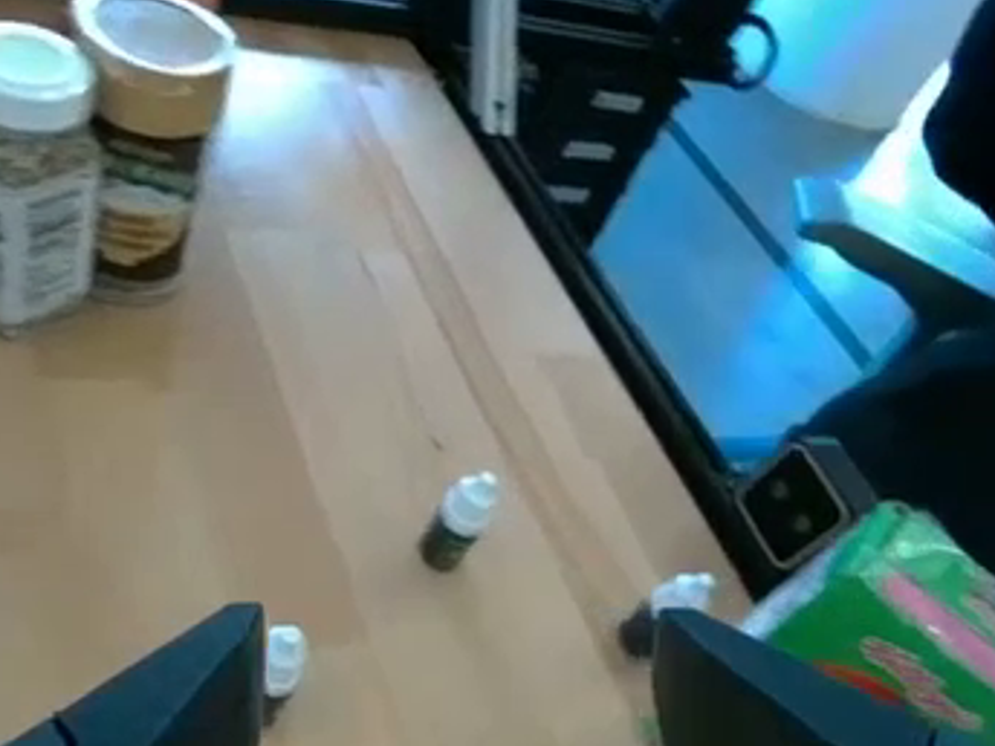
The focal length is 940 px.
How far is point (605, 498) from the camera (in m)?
0.428
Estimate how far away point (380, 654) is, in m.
0.341
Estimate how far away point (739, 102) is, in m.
2.957
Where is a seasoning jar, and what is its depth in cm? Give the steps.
Location: (24, 160)
Edges: (20, 24), (20, 328)
Apparent span = 328 - 24 = 304 px
Physical span ≈ 11.0 cm
Depth = focal length · physical span / apparent span = 940 · 11.0 / 304 = 34.0 cm
